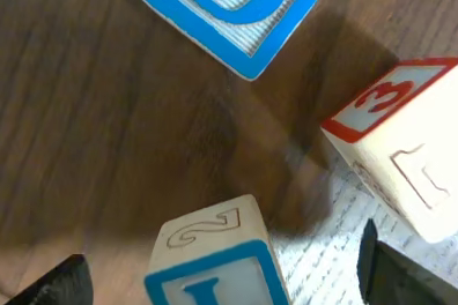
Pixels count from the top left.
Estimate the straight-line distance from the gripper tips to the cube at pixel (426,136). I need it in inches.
About 2.4 in.

